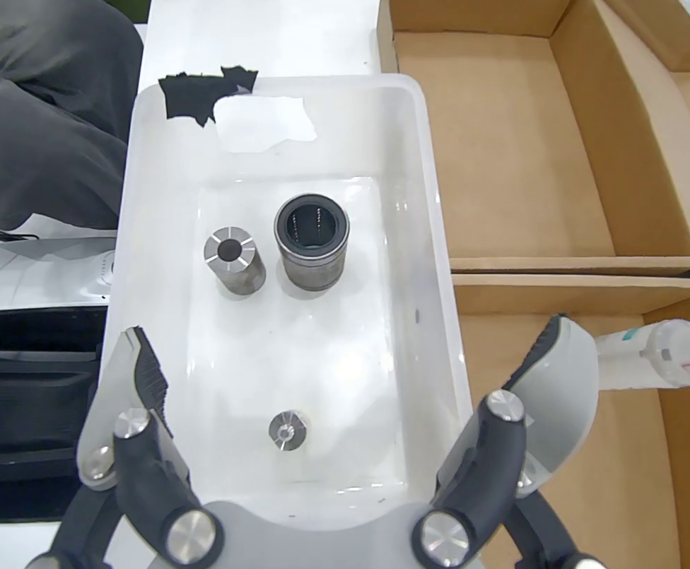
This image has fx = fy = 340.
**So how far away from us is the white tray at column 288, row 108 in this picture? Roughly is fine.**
Somewhere near 25 cm.

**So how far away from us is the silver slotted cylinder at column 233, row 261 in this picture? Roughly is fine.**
Somewhere near 24 cm.

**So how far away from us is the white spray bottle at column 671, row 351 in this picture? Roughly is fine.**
Somewhere near 18 cm.

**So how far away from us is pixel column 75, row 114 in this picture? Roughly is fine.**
Somewhere near 52 cm.

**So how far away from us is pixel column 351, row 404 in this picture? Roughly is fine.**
Somewhere near 27 cm.

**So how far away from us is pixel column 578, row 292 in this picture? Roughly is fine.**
Somewhere near 24 cm.

